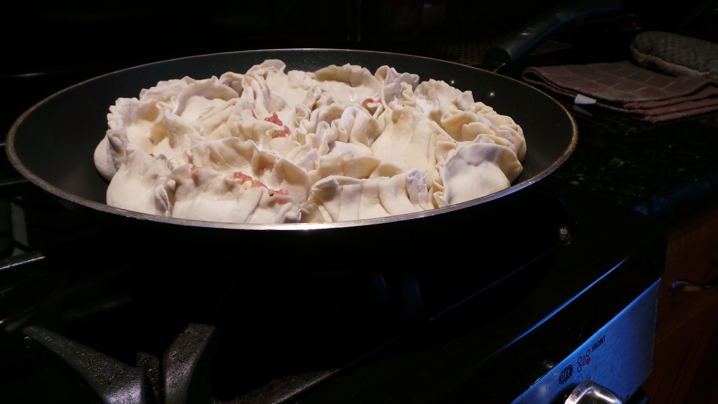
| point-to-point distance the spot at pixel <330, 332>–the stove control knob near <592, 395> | 223 millimetres |
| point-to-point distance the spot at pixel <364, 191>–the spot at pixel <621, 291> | 248 millimetres |
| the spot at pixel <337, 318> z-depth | 516 millimetres |
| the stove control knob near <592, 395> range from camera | 548 millimetres |
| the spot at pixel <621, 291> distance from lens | 596 millimetres |
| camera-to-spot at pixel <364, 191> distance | 558 millimetres |
